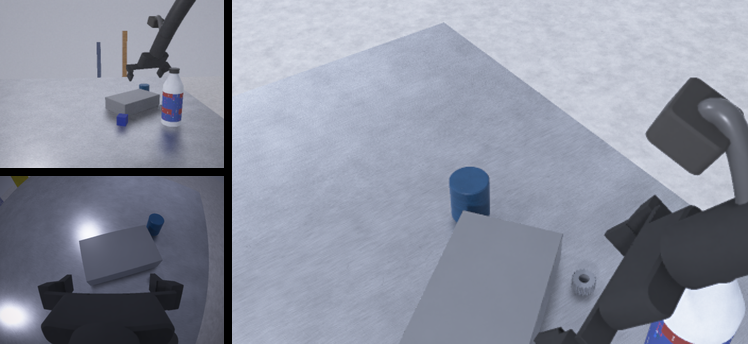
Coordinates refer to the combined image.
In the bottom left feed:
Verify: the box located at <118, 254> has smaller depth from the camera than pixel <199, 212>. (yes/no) yes
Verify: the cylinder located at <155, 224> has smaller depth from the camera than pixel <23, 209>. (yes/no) yes
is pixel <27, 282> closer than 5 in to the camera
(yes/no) no
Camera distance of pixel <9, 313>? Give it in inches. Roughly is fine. about 10 in
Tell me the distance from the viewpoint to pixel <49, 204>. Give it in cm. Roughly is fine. about 43 cm
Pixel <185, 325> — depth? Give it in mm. about 236 mm
